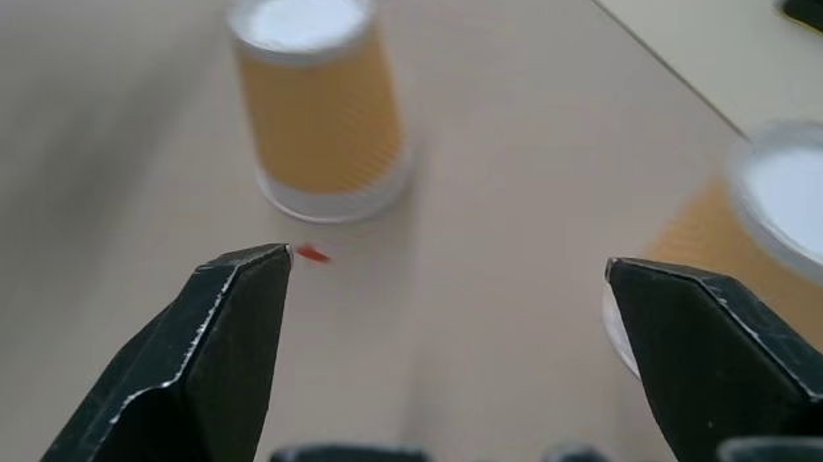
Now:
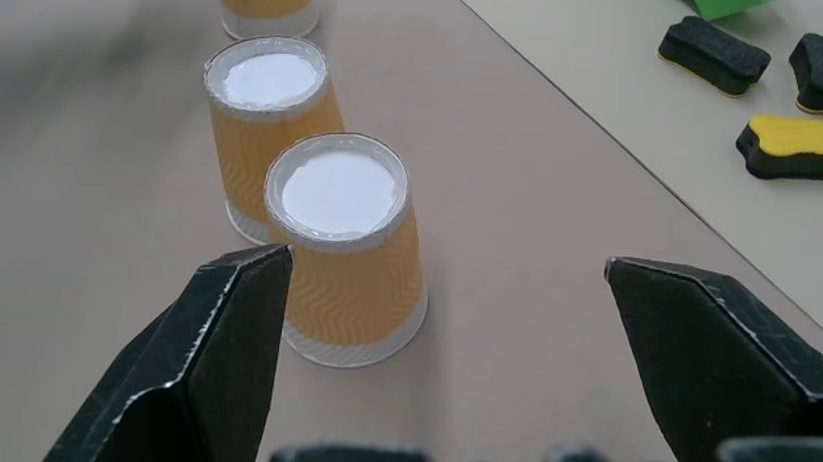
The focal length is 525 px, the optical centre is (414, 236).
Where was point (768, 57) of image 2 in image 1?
out of view
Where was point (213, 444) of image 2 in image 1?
on the gripper
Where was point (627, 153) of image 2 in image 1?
[731, 130]
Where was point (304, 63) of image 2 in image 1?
[348, 1]
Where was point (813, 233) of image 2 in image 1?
out of view
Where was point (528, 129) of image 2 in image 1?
[611, 97]
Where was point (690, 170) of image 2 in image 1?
hidden
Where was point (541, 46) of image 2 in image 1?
[632, 1]
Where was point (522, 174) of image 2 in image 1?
[600, 148]
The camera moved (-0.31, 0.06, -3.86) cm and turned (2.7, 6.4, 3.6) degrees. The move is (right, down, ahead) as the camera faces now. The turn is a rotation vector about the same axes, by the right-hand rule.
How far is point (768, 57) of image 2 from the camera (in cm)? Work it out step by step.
Match in image 1: out of view, so can't triangulate
Depth by eye: about 36.3 cm
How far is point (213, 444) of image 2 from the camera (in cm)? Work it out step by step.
Match in image 1: it moves with the camera, so can't triangulate
Depth by eye: about 6.3 cm
